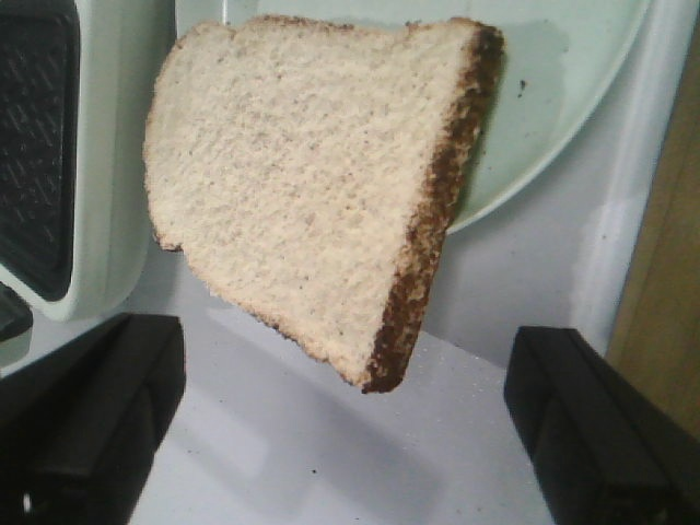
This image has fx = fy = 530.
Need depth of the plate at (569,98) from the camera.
~0.145 meters
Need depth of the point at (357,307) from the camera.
~0.157 meters
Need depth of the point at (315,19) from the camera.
~0.204 meters
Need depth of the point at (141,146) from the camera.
~0.241 meters
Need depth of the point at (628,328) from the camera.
~0.145 meters
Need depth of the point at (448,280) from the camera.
~0.182 meters
